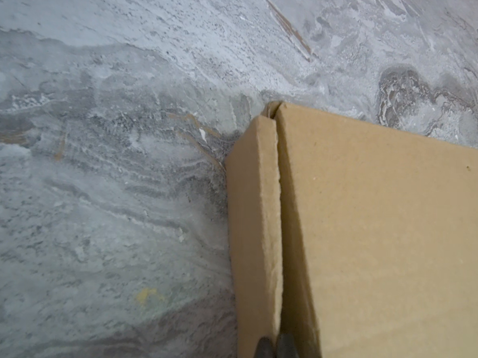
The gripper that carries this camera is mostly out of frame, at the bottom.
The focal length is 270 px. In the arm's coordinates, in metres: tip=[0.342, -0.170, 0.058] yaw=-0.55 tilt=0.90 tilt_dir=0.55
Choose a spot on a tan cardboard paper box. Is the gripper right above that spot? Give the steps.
Tan cardboard paper box: pixel (396, 256)
Where the gripper would land: (223, 334)
Offset right in the image ≈ 0.061 m
Offset up in the image ≈ 0.033 m
Image right, in the arm's axes = (cos(yaw), sin(yaw)) = (cos(-0.55), sin(-0.55)) = (0.853, -0.523)
Image up, in the arm's axes = (-sin(yaw), cos(yaw)) = (0.523, 0.853)
Move = offset right × image right + offset up × image up = 0.061 × (0.853, -0.523) + 0.033 × (0.523, 0.853) = (0.069, -0.004) m
Goal = tip + move = (0.342, -0.170) + (0.069, -0.004) = (0.411, -0.174) m
Length of the move = √(0.069² + (-0.004)²) = 0.069 m
Lined up (within 0.02 m)? 0.069 ≥ 0.02, so no
